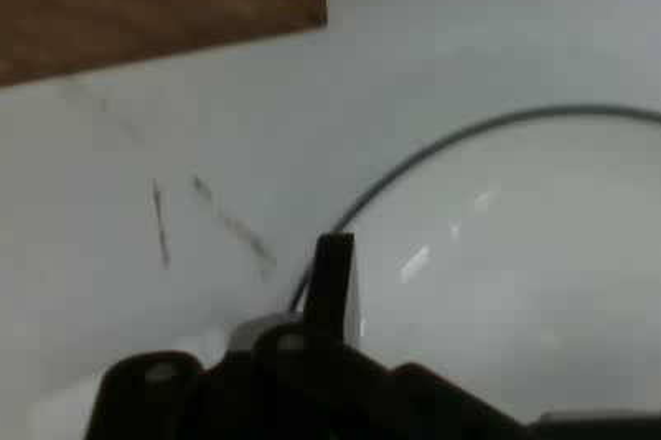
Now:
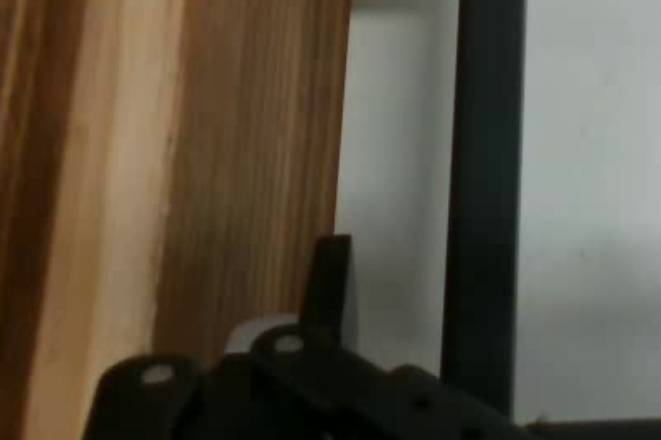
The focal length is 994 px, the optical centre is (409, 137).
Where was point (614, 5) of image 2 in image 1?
out of view
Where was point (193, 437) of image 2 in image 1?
on the gripper
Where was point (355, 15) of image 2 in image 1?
out of view
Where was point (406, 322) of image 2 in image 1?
out of view
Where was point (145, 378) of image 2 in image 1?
on the gripper
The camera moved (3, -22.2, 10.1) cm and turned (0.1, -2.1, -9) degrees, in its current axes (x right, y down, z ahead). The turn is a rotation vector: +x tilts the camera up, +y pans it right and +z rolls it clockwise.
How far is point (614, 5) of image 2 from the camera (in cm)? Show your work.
Match in image 1: out of view, so can't triangulate
Depth ≈ 27.3 cm
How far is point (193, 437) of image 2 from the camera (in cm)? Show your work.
Match in image 1: it moves with the camera, so can't triangulate
Depth ≈ 12.4 cm
